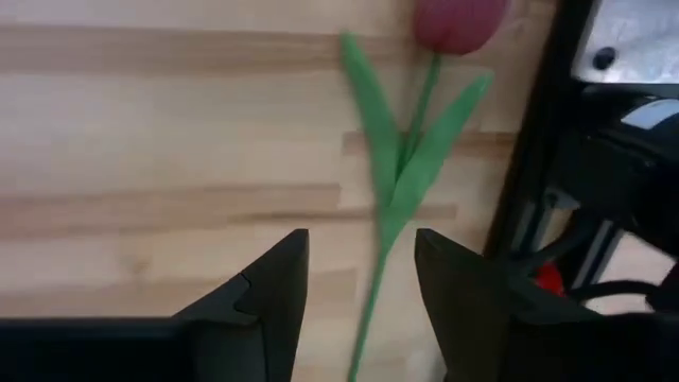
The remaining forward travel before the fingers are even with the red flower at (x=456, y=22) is 2 in.
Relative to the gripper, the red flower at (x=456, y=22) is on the right.
